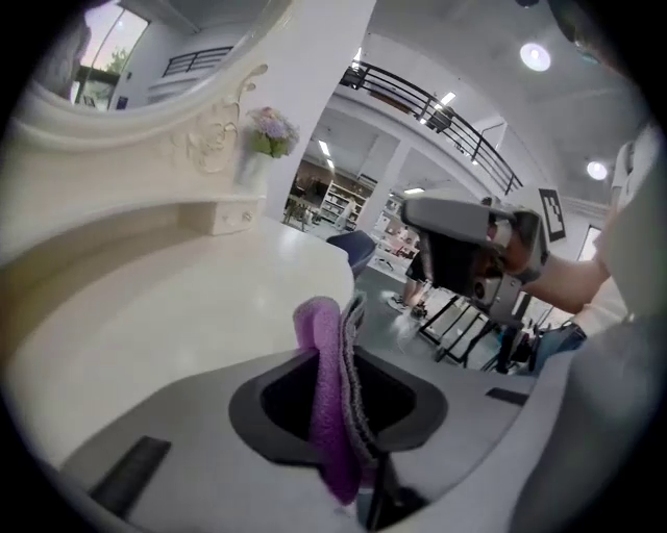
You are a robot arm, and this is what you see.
Estimate how far from the lens the spot at column 264, row 278 is. (in centimeters)
=> 24.3 centimetres.
Tell me the distance between the spot at column 205, row 332 and the spot at column 264, row 278. (in centimeters)
=> 12.8 centimetres.
How far off is the spot at column 291, row 331 from the spot at column 338, row 175? (in centimeters)
=> 494.8 centimetres.
Relative to the camera, is the spot at column 205, row 332 nearer than the spot at column 224, row 221?
=> Yep.
Tell me the distance from the camera to the spot at column 291, row 331. (in centimeters)
=> 17.9 centimetres.
Report the point-to-point distance between the spot at column 375, row 281 and the spot at column 412, row 289. (in centimeters)
=> 85.3 centimetres.
How far back from the lens is the spot at column 338, row 175? (in centimeters)
=> 425.7 centimetres.
